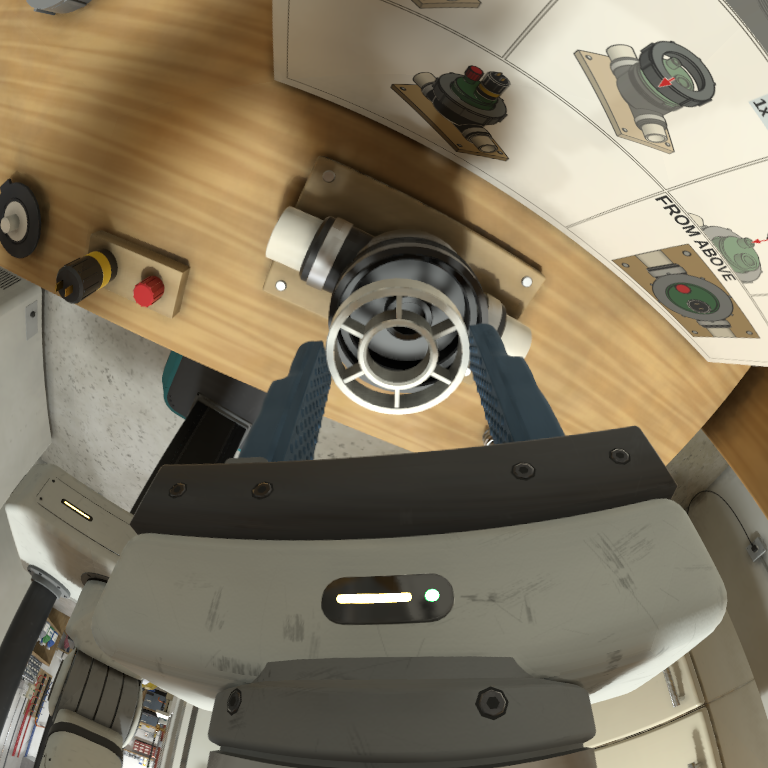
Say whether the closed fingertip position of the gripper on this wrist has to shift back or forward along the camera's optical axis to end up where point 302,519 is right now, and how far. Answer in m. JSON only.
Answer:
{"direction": "back", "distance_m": 0.097}

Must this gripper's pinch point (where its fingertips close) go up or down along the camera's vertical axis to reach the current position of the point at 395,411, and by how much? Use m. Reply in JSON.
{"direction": "down", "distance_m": 0.025}

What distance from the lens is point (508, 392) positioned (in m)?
0.112

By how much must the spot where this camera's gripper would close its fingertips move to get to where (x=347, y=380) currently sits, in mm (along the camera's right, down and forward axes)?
(-21, 11, 5)

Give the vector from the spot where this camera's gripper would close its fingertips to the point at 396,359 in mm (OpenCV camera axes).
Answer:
(1, -1, 60)

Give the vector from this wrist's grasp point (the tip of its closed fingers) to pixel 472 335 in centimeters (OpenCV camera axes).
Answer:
(2.8, -0.6, -1.4)

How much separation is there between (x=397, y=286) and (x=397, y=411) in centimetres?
5.8

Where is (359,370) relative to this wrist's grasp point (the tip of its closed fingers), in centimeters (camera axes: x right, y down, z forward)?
(-1.6, 0.7, 0.4)

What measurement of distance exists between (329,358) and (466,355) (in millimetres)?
57

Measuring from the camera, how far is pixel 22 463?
122.1 centimetres

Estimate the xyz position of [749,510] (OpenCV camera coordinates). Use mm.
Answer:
(1849, 640, 1311)

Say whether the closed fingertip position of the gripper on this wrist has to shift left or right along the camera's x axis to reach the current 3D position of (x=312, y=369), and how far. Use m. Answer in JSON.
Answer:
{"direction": "left", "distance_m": 0.032}

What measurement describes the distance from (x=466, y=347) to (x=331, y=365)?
56mm

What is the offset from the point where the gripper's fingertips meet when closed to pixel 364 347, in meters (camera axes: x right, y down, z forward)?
(-0.014, -0.002, -0.004)

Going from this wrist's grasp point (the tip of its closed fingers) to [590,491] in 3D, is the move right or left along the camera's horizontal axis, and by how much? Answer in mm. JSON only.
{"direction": "right", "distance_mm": 31}

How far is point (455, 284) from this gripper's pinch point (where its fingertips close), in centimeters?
6.1

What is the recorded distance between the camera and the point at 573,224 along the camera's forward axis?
0.220m

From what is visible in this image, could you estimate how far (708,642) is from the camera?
30.54 inches

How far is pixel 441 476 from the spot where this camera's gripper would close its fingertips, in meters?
0.097

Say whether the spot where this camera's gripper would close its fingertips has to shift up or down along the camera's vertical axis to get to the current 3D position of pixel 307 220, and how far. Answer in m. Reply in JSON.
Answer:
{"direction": "up", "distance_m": 0.079}
